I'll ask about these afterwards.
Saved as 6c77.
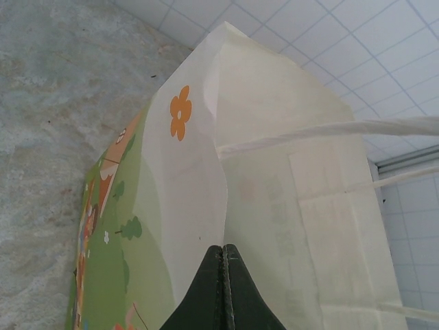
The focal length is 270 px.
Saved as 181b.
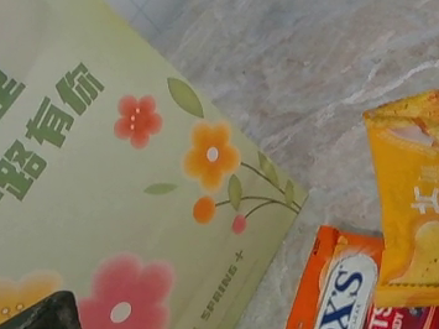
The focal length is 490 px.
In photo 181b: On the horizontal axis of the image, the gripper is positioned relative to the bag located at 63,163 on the right.
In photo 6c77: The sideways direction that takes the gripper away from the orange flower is right.
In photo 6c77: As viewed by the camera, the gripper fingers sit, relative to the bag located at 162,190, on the right.
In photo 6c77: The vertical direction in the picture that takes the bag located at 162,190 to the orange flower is up.
